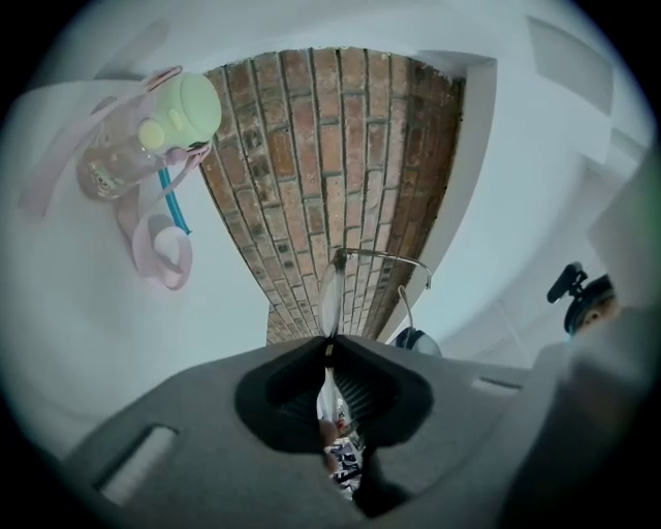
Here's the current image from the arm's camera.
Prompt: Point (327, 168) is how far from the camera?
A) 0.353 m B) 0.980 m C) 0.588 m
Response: A)

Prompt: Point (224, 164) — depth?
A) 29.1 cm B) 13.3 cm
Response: A)

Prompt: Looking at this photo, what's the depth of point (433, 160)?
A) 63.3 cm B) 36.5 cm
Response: B)

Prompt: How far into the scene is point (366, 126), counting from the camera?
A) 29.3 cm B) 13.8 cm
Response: A)

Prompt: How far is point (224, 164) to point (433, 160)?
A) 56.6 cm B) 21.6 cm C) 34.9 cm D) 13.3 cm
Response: A)

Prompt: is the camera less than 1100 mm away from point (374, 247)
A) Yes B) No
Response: A)

